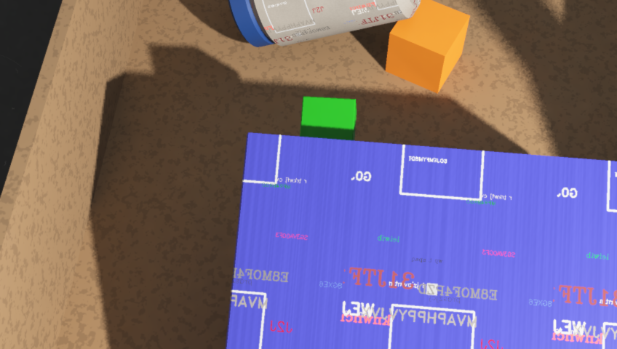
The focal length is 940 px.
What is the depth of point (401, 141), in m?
0.62
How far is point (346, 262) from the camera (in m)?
0.46
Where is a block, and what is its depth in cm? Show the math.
Position in the image: (328, 118)
Opposite edges: (301, 115), (355, 120)
Size in pixels = √((355 − 301)² + (120 − 115)²) = 54 px
Real size ≈ 2.9 cm
Depth = focal length × real size / size in pixels = 940 × 2.9 / 54 = 50.5 cm
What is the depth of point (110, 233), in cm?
57.9
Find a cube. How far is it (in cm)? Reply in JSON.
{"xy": [427, 45], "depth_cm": 60.9}
